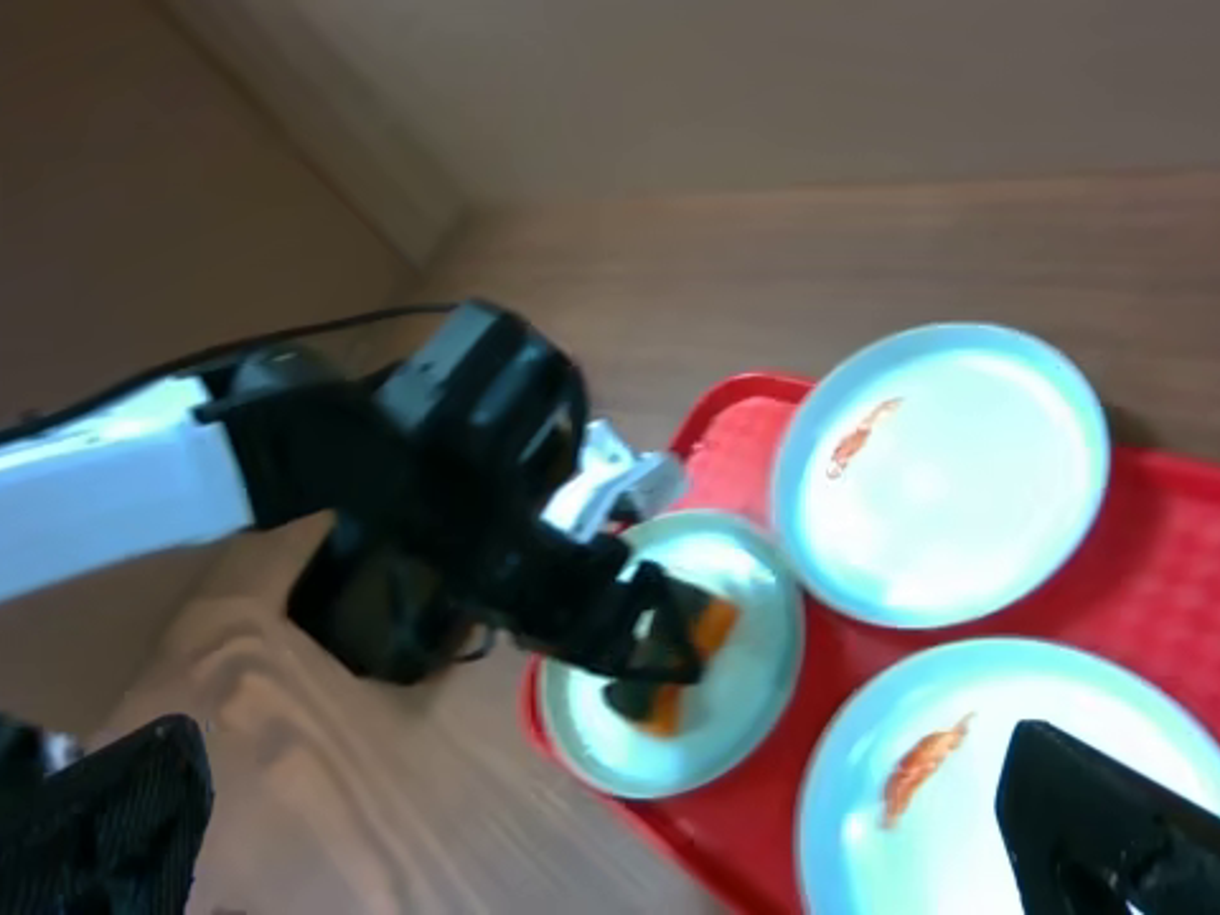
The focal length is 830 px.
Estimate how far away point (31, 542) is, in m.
0.288
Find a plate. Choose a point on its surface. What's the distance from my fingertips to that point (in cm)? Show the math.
Where the fingertips would meet: pixel (603, 757), depth ~ 9.5 cm
Plate: pixel (926, 535), depth ~ 46.0 cm
Forward = object depth - fingertip depth = 46.0 - 9.5 = 36.5 cm
Right of the fingertips ~ 18.0 cm
Down from the fingertips ~ 1.0 cm
Distance = sqrt(forward**2 + right**2 + down**2) = sqrt(36.5**2 + 18.0**2 + 1.0**2) = 40.7 cm
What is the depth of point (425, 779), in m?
0.579
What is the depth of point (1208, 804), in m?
0.323
